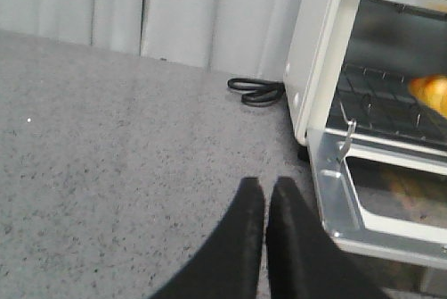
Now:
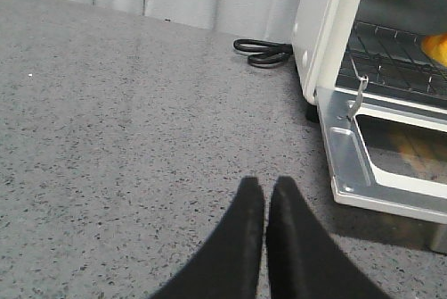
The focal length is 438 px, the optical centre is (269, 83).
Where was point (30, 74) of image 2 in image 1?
[29, 119]
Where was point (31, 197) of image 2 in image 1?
[29, 245]
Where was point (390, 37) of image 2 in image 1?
[378, 77]
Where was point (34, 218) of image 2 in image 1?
[32, 266]
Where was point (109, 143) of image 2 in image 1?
[105, 188]
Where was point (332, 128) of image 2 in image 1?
[322, 172]
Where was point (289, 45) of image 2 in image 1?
[282, 84]
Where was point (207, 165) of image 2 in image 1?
[201, 209]
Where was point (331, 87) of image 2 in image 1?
[322, 129]
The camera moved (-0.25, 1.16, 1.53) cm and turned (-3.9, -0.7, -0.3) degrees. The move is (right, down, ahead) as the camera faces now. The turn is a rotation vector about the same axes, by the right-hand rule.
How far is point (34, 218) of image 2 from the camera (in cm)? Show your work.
In image 1: (32, 266)
Lens distortion: small
With the camera's turn undone = (32, 266) rotated by (3.9, 0.7, 0.3) degrees = (44, 230)
Shift in y = 230 - 218 = 12 px
Pixels from centre = 230 - 83 = 147 px
Depth = (focal length * move down - pixels from centre * move ahead) / shift = (438 * 1.16 - 147 * 1.53) / 12 = (508.08 - 224.91) / 12 = 283.17 / 12 = 23.6 cm
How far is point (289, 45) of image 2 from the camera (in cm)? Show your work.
In image 1: (282, 84)
Lens distortion: small
With the camera's turn undone = (282, 84) rotated by (3.9, 0.7, 0.3) degrees = (287, 54)
Shift in y = 54 - 45 = 9 px, too small to triangulate
Estimated depth: about 60.7 cm
